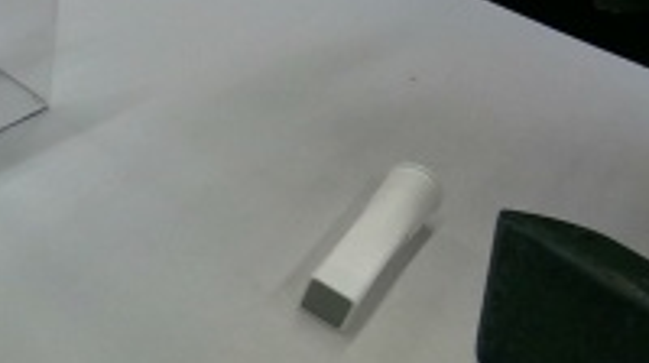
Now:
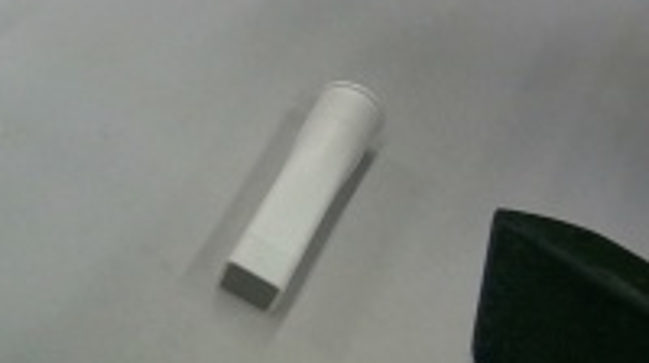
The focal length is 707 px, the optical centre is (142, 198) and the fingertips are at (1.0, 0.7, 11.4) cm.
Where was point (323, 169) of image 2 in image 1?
[390, 224]
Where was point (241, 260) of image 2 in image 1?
[321, 278]
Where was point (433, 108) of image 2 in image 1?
[484, 201]
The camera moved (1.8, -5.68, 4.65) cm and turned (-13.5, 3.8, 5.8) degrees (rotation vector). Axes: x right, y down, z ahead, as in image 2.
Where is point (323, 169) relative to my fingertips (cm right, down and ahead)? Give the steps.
Match in image 1: (390, 224)
Lens distortion: small
With the camera's turn undone = (390, 224) rotated by (13.5, -3.8, -5.8) degrees = (336, 34)
Shift in y = 34 - 169 = -135 px
Pixels from centre = 34 - 198 = -164 px
Depth = (focal length * move down - pixels from centre * move ahead) / shift = (707 * (-5.68) - (-164) * 4.65) / (-135) = (-4015.76 - (-762.6)) / (-135) = -3253.16 / (-135) = 24.1 cm
Right of the camera = (x - centre x) * depth / focal length = (323 - 142) * 24.1 / 707 = 6.2 cm
Down from the camera = (y - centre y) * depth / focal length = (169 - 198) * 24.1 / 707 = -1.0 cm
From the fingertips = (right, down, depth) - fingertips = (6.2, -1.0, 24.1) - (1.0, 0.7, 11.4) = (5.2, -1.7, 12.7) cm
Between the fingers? no
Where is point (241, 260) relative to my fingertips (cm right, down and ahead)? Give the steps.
Match in image 1: (321, 278)
Lens distortion: small
With the camera's turn undone = (321, 278) rotated by (13.5, -3.8, -5.8) degrees = (271, 95)
Shift in y = 95 - 260 = -165 px
Pixels from centre = 95 - 198 = -103 px
Depth = (focal length * move down - pixels from centre * move ahead) / shift = (707 * (-5.68) - (-103) * 4.65) / (-165) = (-4015.76 - (-478.95)) / (-165) = -3536.81 / (-165) = 21.4 cm
Right of the camera = (x - centre x) * depth / focal length = (241 - 142) * 21.4 / 707 = 3.0 cm
Down from the camera = (y - centre y) * depth / focal length = (260 - 198) * 21.4 / 707 = 1.9 cm
From the fingertips = (right, down, depth) - fingertips = (3.0, 1.9, 21.4) - (1.0, 0.7, 11.4) = (2.0, 1.2, 10.0) cm
Between the fingers? no
